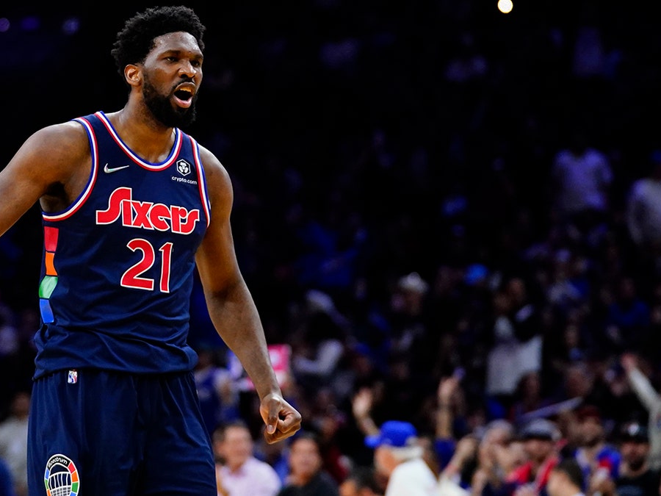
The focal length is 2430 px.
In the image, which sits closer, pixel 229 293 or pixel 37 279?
pixel 229 293

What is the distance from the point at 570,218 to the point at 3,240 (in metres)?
9.13

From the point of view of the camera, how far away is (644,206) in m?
26.7

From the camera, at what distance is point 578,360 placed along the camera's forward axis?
23436 mm

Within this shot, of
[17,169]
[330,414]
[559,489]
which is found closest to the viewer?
[17,169]

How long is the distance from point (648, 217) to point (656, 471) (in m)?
8.94

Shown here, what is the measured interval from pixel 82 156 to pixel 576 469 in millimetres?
8578

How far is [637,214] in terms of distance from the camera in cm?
2684

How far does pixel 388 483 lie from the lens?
65.8ft

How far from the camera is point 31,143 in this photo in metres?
8.09

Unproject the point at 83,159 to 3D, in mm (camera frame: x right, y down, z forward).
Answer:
(-841, -300, 8252)

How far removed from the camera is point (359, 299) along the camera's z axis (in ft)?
92.9

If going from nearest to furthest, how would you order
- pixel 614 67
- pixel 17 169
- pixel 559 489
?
1. pixel 17 169
2. pixel 559 489
3. pixel 614 67

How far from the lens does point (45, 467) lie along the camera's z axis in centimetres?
783

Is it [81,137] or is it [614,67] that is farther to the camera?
[614,67]

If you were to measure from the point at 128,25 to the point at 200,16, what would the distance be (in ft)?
86.5

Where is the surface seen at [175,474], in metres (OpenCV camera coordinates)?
(-0.51, 0.75, 8.01)

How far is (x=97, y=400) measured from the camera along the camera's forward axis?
7921mm

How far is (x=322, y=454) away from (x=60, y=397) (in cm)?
1404

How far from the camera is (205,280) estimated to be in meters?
9.33

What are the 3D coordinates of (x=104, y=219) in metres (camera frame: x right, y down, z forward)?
(-0.76, -0.10, 8.14)

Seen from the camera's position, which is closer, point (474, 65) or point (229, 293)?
point (229, 293)

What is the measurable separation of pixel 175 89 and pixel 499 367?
53.7 ft
